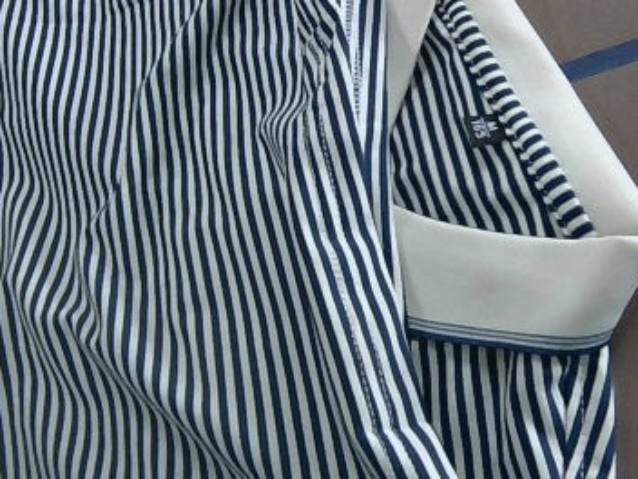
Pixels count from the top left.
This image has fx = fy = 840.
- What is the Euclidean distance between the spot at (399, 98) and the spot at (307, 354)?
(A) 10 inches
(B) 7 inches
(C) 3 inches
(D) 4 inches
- D
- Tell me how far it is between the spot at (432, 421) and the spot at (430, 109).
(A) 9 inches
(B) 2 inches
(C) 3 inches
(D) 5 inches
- D
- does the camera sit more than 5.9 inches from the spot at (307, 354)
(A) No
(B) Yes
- B
